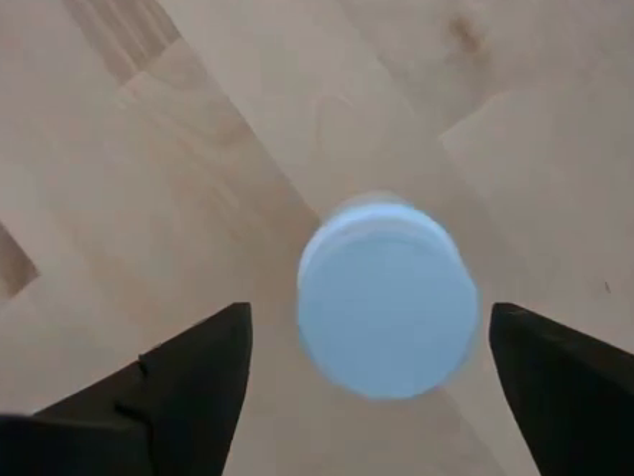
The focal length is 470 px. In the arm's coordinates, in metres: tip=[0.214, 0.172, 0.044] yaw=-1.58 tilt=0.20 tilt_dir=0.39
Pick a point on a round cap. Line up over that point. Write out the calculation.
Round cap: pixel (387, 296)
Where the gripper would land: (367, 319)
Error right in the image ≈ 0.003 m
Error up in the image ≈ 0.010 m
Image right, in the arm's axes = (cos(yaw), sin(yaw)) = (cos(-1.58), sin(-1.58)) = (-0.009, -1.000)
Image up, in the arm's axes = (-sin(yaw), cos(yaw)) = (1.000, -0.009)
Move = error right * image right + error up * image up = 0.003 * (-0.009, -1.000) + 0.010 * (1.000, -0.009) = (0.010, -0.003) m
Goal = tip + move = (0.214, 0.172) + (0.010, -0.003) = (0.224, 0.169) m
Distance to move = sqrt(0.010^2 + (-0.003)^2) = 0.010 m
Already lined up (within 0.02 m)? 0.010 < 0.02, so yes
